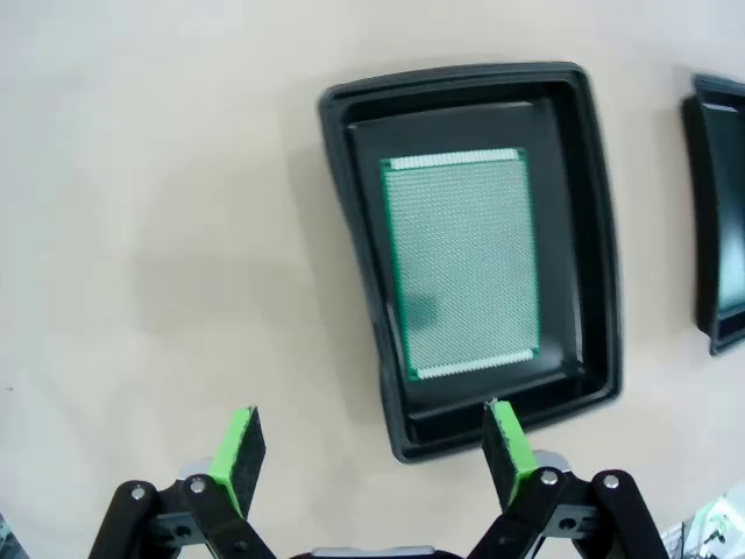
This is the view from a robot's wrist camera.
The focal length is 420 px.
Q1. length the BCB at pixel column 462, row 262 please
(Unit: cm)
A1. 12.2 centimeters

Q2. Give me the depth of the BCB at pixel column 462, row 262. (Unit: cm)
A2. 22.2 centimeters

